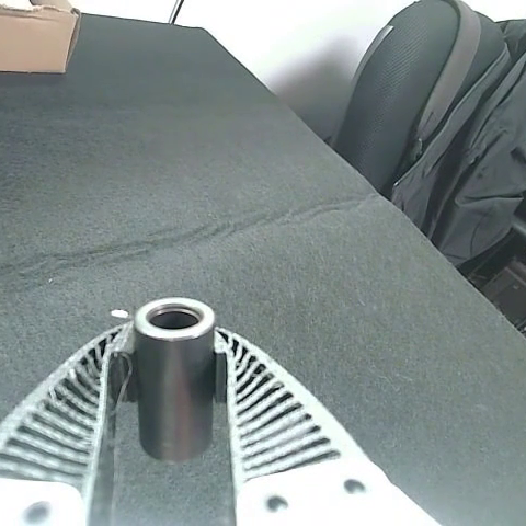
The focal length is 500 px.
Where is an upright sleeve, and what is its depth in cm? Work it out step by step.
Location: (175, 385)
Edge pixels: (174, 297), (174, 460)
Apparent size = 460 - 297 = 163 px
Actual size ≈ 4.1 cm
Depth = focal length × actual size / apparent size = 500 × 4.1 / 163 = 12.6 cm
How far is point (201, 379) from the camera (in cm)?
12.1
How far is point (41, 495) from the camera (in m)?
0.073
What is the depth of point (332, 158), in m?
0.519
